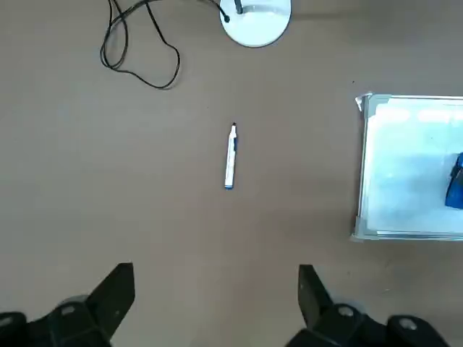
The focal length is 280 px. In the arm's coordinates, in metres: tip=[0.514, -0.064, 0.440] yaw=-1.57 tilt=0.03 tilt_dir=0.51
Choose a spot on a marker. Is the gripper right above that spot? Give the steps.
Marker: at (232, 137)
Going straight down, the gripper lands at: (235, 181)
Gap right in the image: about -0.006 m
Gap up in the image: about 0.091 m
Image right, in the arm's axes = (cos(yaw), sin(yaw)) = (cos(-1.57), sin(-1.57)) = (0.001, -1.000)
Image up, in the arm's axes = (-sin(yaw), cos(yaw)) = (1.000, 0.001)
Move = gap right * image right + gap up * image up = -0.006 * (0.001, -1.000) + 0.091 * (1.000, 0.001) = (0.091, 0.006) m
New position = tip + move = (0.514, -0.064) + (0.091, 0.006) = (0.605, -0.058) m
Distance to move = sqrt(0.091^2 + 0.006^2) = 0.091 m
Lined up (within 0.02 m)? 0.091 >= 0.02, so no
